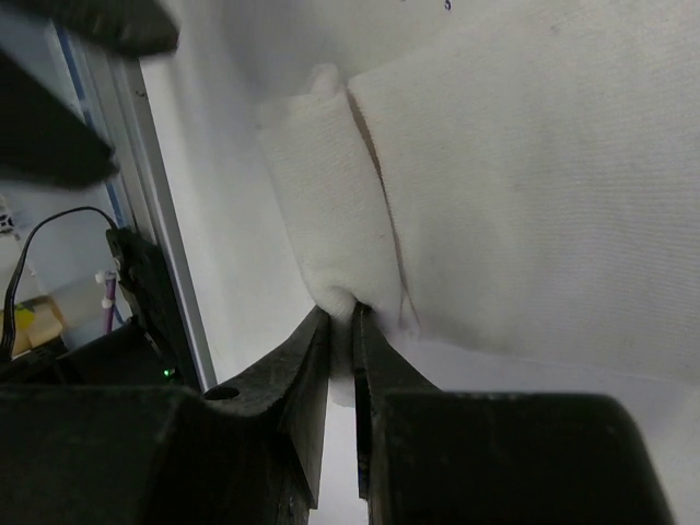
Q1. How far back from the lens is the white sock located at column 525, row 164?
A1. 10.5 cm

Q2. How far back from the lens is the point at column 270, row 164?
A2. 12.8 cm

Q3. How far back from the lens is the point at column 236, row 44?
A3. 15.8 cm

